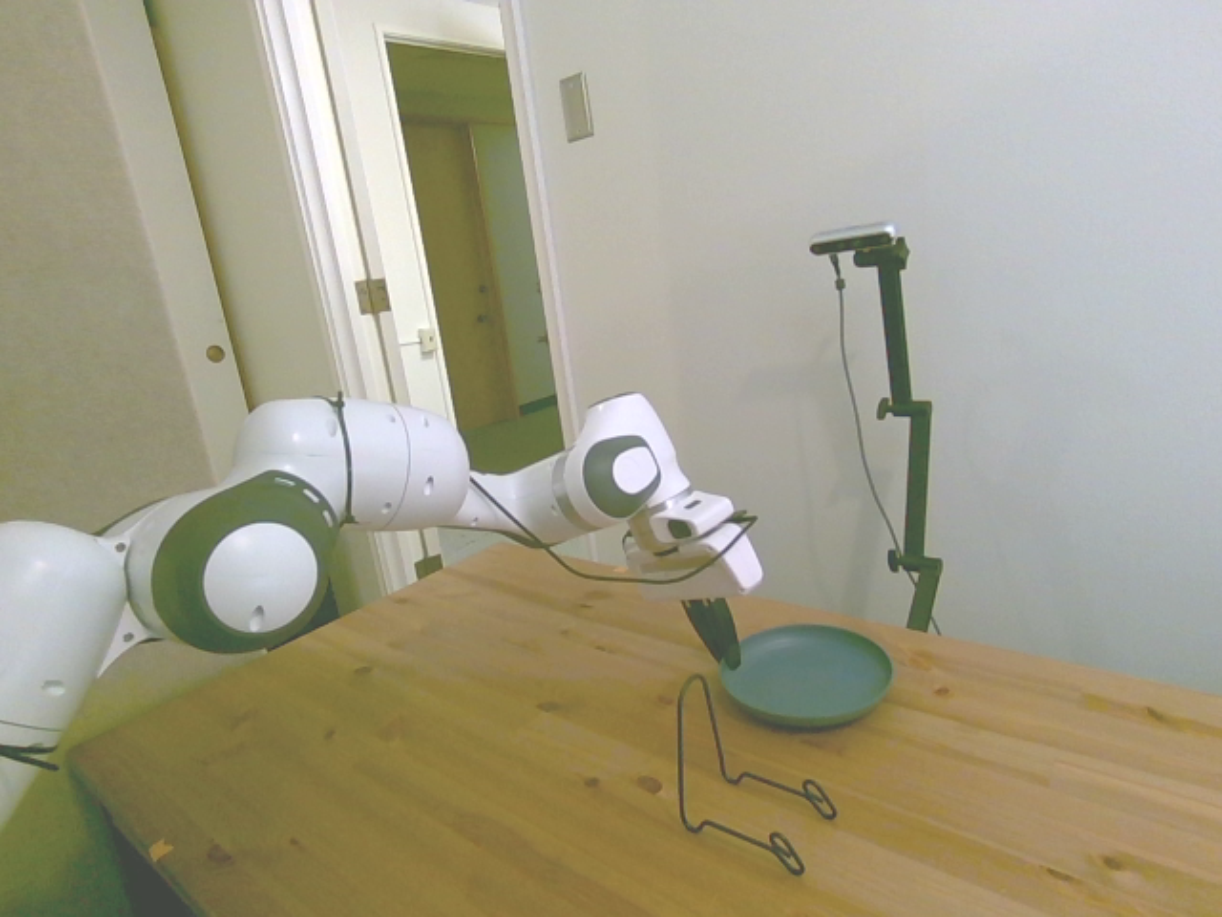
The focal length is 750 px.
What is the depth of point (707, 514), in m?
0.813
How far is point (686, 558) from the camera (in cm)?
86.4
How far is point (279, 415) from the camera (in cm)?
54.4
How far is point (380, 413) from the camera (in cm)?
59.3
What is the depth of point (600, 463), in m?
0.766
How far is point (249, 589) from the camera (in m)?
0.450
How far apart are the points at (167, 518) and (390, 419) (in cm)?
17.1
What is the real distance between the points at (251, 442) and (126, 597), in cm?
12.7
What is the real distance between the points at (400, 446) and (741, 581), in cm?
39.8
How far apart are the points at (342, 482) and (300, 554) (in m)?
0.091
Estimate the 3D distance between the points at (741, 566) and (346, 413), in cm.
43.9
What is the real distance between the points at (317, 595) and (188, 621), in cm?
7.5
